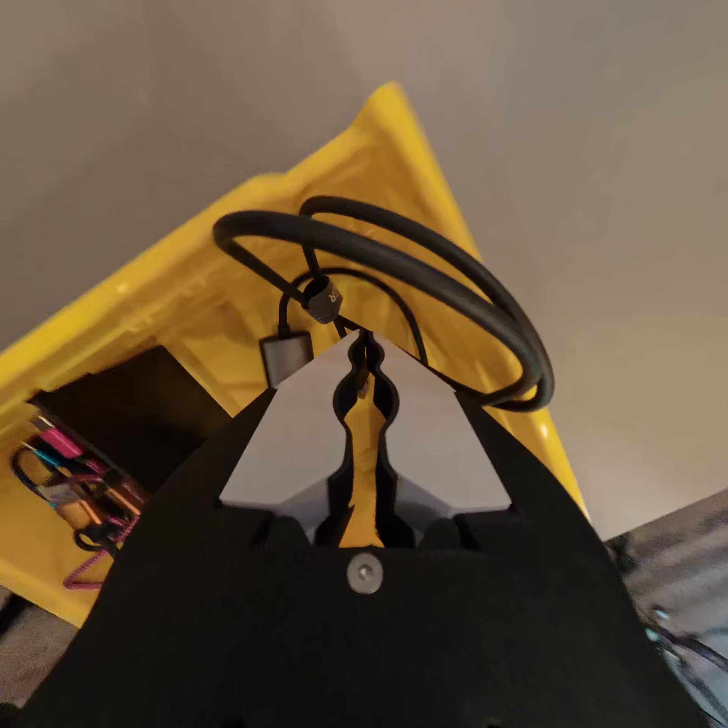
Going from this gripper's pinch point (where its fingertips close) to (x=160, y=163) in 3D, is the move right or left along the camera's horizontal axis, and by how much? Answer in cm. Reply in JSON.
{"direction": "left", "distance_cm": 10.0}

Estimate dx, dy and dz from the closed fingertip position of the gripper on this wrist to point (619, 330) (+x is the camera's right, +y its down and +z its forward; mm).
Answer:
(167, -7, 48)

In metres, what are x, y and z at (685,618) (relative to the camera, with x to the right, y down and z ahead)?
(1.756, 1.390, 1.669)

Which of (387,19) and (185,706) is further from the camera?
(387,19)

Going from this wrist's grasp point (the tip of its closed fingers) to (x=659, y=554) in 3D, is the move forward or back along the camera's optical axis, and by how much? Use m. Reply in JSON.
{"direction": "forward", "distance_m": 1.275}

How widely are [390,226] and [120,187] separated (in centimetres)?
15.9

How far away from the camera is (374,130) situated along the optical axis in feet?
0.229

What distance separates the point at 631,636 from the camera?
1.82 inches

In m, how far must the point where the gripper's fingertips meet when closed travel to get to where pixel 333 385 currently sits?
0.060

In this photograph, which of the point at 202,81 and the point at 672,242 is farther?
the point at 672,242

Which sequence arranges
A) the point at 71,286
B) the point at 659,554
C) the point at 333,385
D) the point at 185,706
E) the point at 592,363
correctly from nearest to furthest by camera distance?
the point at 185,706 < the point at 333,385 < the point at 71,286 < the point at 592,363 < the point at 659,554

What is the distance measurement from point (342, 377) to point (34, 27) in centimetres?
19.9

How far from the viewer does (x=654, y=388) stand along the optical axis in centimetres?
22.0

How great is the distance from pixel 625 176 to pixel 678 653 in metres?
2.911

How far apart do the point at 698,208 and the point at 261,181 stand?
0.245 meters

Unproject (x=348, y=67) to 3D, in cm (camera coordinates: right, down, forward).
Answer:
(-0.7, -13.7, 14.1)

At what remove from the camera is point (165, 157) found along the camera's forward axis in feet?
0.487

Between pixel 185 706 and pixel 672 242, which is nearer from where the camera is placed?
pixel 185 706

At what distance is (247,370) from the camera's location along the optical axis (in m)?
0.187

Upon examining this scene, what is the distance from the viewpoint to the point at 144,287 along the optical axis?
7.8cm

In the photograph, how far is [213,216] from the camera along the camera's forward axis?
0.234 feet

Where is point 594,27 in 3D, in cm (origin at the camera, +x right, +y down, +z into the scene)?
(10.7, -15.7, 14.2)

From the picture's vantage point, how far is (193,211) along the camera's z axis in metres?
0.158

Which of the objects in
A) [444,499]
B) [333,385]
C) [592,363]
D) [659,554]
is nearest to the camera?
[444,499]

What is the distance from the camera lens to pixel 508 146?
158mm

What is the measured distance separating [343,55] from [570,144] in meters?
0.122

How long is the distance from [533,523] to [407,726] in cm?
3.9
